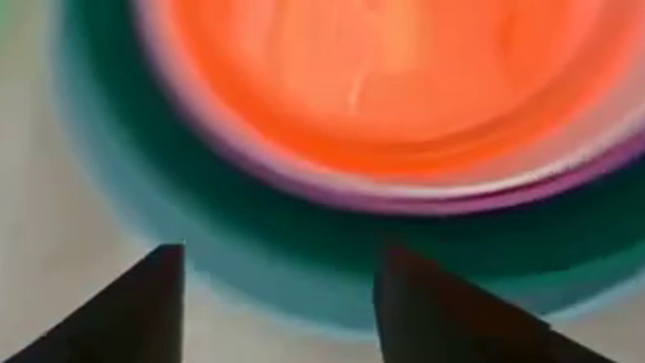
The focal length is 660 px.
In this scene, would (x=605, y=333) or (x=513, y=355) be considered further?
(x=605, y=333)

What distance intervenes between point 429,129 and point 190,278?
9.4cm

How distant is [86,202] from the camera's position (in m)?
0.24

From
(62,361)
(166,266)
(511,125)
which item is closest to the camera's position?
(62,361)

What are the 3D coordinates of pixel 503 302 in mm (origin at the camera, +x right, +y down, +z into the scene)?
(22, 15, 88)

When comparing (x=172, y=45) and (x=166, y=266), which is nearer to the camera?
(x=166, y=266)

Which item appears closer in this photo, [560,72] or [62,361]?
[62,361]

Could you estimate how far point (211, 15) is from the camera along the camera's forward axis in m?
0.22

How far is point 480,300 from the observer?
0.09 m

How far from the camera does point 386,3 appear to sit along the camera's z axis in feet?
0.73

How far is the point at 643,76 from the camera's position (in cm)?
19.0

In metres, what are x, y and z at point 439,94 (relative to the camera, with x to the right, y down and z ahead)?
(0.035, -0.027, 0.212)

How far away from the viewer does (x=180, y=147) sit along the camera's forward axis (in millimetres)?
208

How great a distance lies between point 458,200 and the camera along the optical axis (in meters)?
0.19

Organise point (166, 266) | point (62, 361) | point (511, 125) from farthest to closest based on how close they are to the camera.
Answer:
point (511, 125) > point (166, 266) > point (62, 361)

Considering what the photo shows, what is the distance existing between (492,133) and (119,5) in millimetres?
128

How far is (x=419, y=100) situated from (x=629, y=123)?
2.23 inches

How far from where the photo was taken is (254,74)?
215 millimetres

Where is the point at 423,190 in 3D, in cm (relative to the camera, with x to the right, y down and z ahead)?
(2.7, 0.2, 19.3)

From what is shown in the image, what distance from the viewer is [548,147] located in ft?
0.63

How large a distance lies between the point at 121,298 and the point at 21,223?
18.1 cm

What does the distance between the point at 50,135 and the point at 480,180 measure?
0.521 ft
